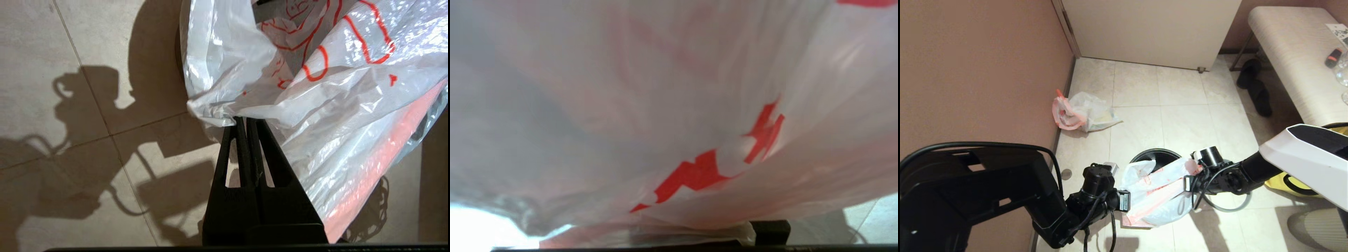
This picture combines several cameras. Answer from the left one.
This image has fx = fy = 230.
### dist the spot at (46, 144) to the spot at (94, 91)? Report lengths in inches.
Somewhere around 4.3 in.

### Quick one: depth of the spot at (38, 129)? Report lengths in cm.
It's about 33.9 cm away.

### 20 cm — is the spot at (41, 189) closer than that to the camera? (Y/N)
N.

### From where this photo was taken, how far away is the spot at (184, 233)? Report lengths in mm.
Maybe 471 mm.

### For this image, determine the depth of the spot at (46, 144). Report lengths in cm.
Its depth is about 34.7 cm.

